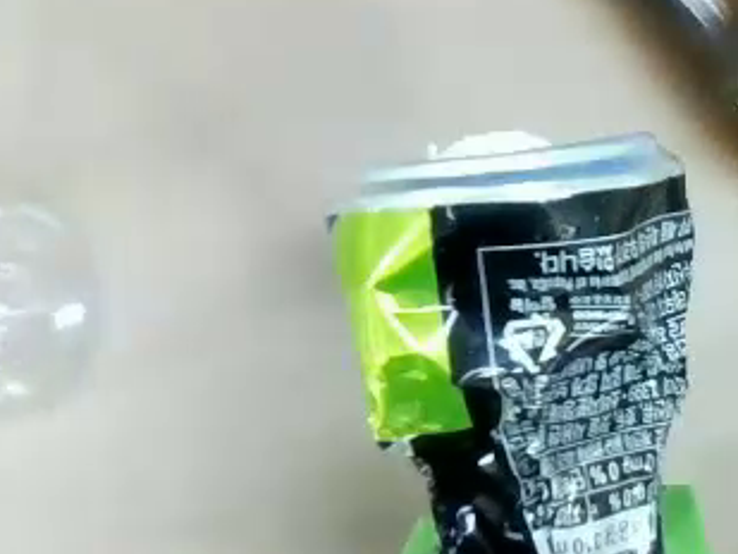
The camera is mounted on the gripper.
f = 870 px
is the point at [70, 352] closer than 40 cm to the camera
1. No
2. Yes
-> 2.
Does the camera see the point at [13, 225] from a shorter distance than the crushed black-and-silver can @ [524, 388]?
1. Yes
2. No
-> 2.
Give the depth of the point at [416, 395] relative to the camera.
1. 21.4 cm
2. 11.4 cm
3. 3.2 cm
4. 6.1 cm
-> 2.
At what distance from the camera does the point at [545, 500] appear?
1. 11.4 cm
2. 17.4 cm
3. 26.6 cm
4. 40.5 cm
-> 1.
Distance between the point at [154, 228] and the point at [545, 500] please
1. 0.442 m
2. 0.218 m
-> 2.
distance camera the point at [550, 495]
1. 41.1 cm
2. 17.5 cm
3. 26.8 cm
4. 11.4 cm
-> 4.
